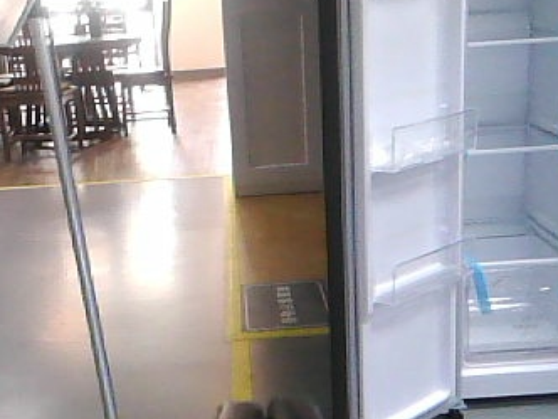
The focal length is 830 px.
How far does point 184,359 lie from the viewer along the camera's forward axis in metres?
2.424

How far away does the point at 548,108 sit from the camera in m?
2.172

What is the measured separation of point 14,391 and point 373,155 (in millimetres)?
1301

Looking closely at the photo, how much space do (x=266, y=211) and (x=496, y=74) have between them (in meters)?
1.913

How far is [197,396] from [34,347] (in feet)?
2.237

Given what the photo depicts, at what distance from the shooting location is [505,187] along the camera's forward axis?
237.1 cm

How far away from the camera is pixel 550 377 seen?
6.666ft

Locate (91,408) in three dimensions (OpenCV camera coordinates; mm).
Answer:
(-492, 522, 2157)

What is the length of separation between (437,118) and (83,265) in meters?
0.764

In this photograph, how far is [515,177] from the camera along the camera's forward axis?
236.4 centimetres

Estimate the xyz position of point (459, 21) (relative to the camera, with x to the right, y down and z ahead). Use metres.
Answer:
(0.359, -0.374, 1.688)

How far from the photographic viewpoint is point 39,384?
2.316 meters

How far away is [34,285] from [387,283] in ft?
6.147

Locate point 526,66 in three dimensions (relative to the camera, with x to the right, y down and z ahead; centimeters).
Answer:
(66.6, -38.3, 228.4)

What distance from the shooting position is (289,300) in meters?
2.826

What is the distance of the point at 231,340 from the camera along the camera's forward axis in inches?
99.54

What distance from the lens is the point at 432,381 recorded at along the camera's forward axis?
6.145 ft
